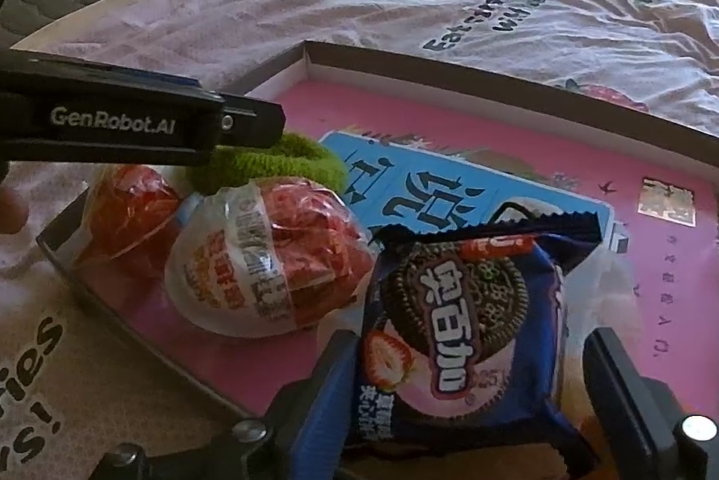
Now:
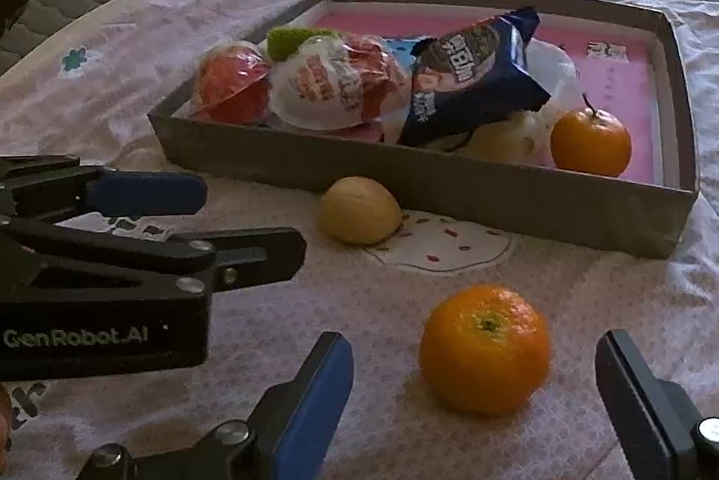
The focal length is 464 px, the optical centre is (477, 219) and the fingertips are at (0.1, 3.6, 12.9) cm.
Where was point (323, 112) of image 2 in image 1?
[232, 319]
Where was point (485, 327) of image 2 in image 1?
out of view
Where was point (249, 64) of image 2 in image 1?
[147, 204]
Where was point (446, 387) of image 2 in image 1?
out of view
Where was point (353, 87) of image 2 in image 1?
[276, 294]
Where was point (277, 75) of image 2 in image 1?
[184, 229]
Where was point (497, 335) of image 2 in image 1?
out of view
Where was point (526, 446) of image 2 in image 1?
out of view
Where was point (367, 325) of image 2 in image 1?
out of view
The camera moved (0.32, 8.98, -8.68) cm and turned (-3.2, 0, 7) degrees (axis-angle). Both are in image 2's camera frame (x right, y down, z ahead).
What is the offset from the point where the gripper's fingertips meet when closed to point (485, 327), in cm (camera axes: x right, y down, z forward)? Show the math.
Match in image 1: out of view, so can't triangulate
Estimated depth ≈ 13.0 cm
Right of the camera = (x - centre x) × depth / focal length = (485 - 477) × 13.0 / 464 = 0.2 cm
Down from the camera = (y - centre y) × depth / focal length = (327 - 219) × 13.0 / 464 = 3.0 cm
Offset = (right, down, depth) - fingertips = (0.2, 3.0, 13.0) - (0.1, 3.6, 12.9) = (0.1, -0.6, 0.1) cm
Between the fingers? yes
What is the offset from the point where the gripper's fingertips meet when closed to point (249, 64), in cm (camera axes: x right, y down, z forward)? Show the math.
Match in image 1: (147, 204)
Lens distortion: too large to triangulate
Estimated depth ≈ 23.1 cm
Right of the camera ≈ -13.1 cm
Down from the camera ≈ -8.9 cm
Offset = (right, down, depth) - fingertips = (-13.1, -8.9, 23.1) - (0.1, 3.6, 12.9) = (-13.2, -12.5, 10.2) cm
Between the fingers? no
